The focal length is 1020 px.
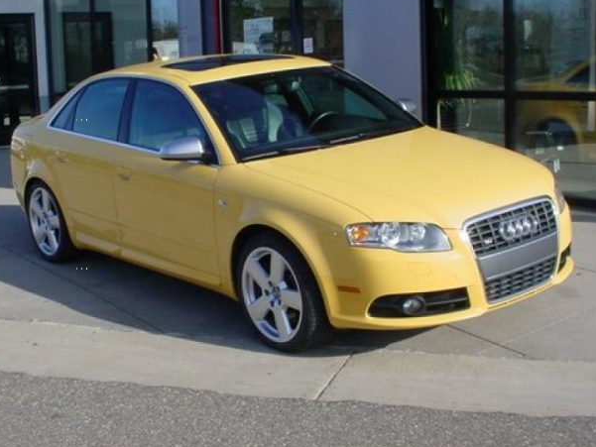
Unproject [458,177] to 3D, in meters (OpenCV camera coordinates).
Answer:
(0.92, -0.26, 5.88)

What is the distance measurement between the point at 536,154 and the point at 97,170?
14.3 ft

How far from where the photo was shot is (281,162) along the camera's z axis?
615 cm

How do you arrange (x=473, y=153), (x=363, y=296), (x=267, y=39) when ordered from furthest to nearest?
(x=267, y=39), (x=473, y=153), (x=363, y=296)

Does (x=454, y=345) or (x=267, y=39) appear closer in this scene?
(x=454, y=345)

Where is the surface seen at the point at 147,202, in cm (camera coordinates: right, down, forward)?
(-99, -14, 669)

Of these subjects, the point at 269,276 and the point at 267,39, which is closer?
the point at 269,276

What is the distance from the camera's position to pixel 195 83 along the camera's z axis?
6759mm

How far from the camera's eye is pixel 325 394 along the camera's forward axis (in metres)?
5.23

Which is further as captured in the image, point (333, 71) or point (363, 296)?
point (333, 71)

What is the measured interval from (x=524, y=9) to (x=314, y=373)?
5.31m

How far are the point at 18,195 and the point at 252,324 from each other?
11.3 feet

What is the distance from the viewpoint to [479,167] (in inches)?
240

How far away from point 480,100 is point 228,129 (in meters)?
4.29

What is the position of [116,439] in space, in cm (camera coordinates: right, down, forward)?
(-85, 101, 476)

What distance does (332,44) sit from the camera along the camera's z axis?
1173cm

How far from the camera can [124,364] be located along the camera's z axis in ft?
19.1

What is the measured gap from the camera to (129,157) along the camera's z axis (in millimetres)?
6880

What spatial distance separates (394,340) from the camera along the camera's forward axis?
19.6 ft

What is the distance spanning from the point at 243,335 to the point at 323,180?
45.2 inches

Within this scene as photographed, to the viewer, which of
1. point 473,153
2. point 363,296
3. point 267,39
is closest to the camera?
point 363,296

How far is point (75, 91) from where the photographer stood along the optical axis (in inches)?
314

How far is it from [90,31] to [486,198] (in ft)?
39.1
